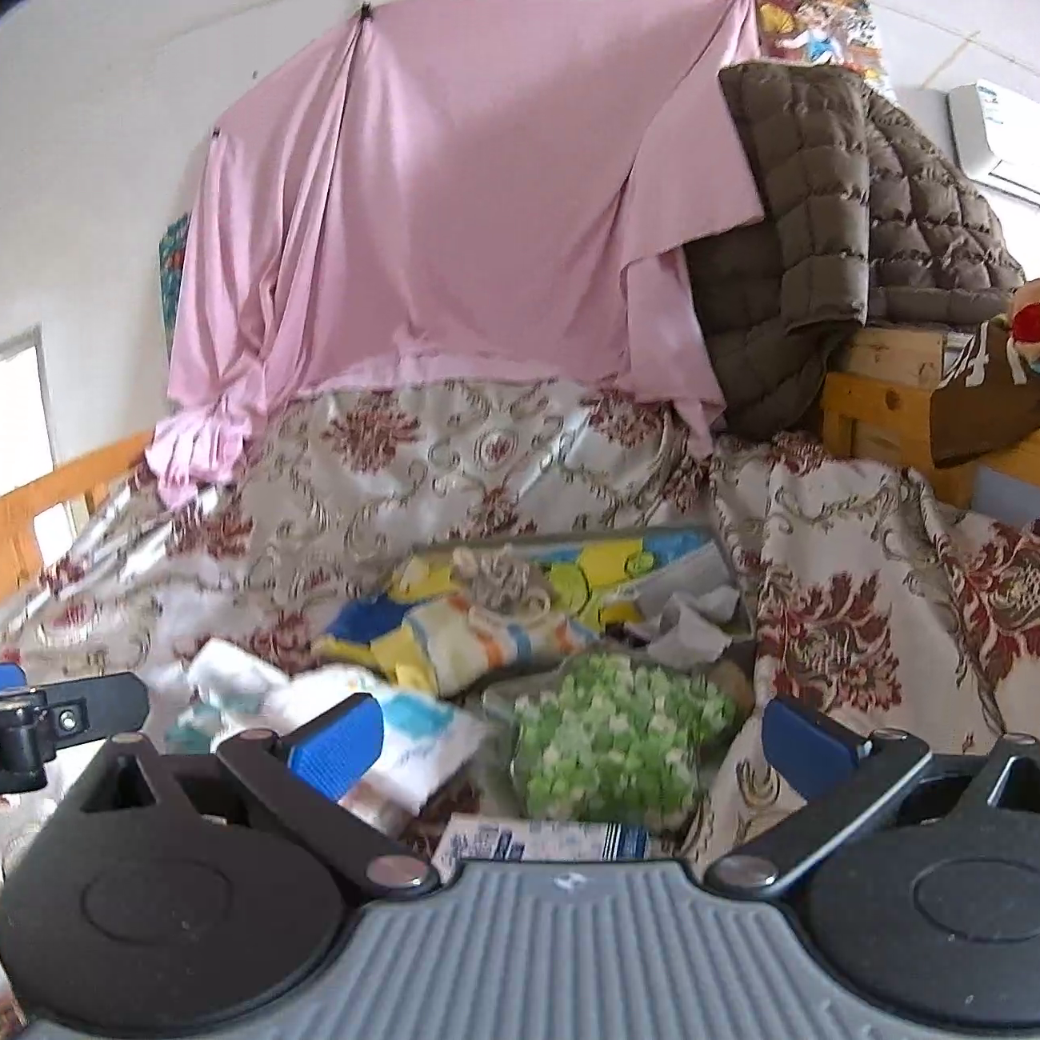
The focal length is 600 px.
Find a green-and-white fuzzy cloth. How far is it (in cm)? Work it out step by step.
Pixel: (622, 737)
Edge pixels: (519, 729), (699, 749)
Size in pixels = sqrt((699 - 519)^2 + (749 - 729)^2) = 181 px
True size ≈ 10.9 cm
Distance = focal length * true size / size in pixels = 600 * 10.9 / 181 = 36.1 cm
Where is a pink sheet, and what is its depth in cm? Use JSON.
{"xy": [446, 217], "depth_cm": 103.8}
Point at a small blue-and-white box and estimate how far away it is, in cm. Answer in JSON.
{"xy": [534, 841], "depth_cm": 29.4}
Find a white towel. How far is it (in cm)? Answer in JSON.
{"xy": [430, 751], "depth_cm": 33.4}
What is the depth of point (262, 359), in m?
1.050
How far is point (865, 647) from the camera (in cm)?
41.5
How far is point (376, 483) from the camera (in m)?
0.752
